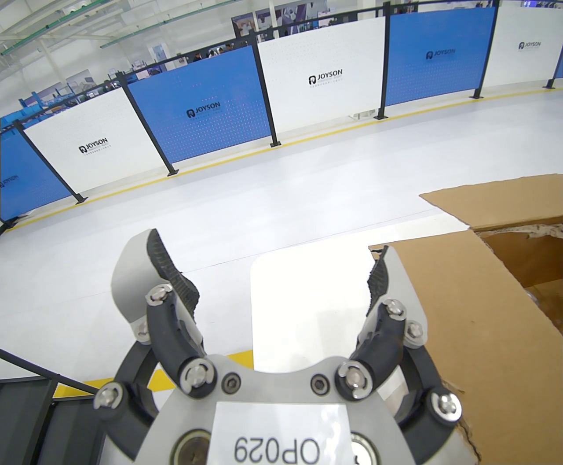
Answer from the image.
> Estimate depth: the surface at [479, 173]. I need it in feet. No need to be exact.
5
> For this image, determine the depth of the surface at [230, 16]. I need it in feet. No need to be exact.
21
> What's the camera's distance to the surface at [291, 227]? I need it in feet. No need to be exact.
5
